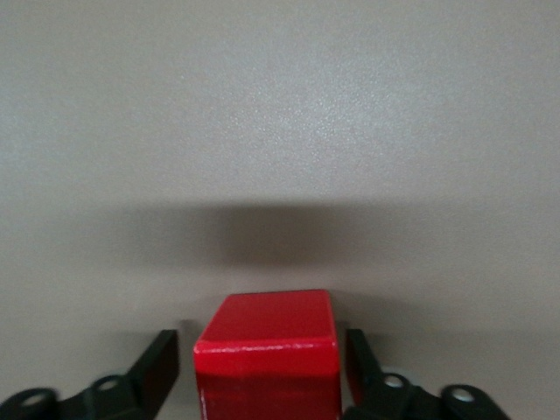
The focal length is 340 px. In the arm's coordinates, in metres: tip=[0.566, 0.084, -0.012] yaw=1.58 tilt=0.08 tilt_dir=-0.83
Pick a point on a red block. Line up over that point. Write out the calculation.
Red block: pixel (267, 363)
Spot straight below the gripper: (261, 342)
Gap right in the image ≈ 0.009 m
Gap up in the image ≈ 0.022 m, ignoring height (the point only appears below the landing spot because of the viewpoint)
Image right, in the arm's axes = (cos(yaw), sin(yaw)) = (cos(1.58), sin(1.58)) = (-0.009, 1.000)
Image up, in the arm's axes = (-sin(yaw), cos(yaw)) = (-1.000, -0.009)
Move = gap right * image right + gap up * image up = 0.009 * (-0.009, 1.000) + 0.022 * (-1.000, -0.009) = (-0.022, 0.009) m
New position = tip + move = (0.566, 0.084) + (-0.022, 0.009) = (0.544, 0.093) m
Distance to move = sqrt((-0.022)^2 + 0.009^2) = 0.024 m
Already lined up (within 0.02 m)? 0.024 >= 0.02, so no
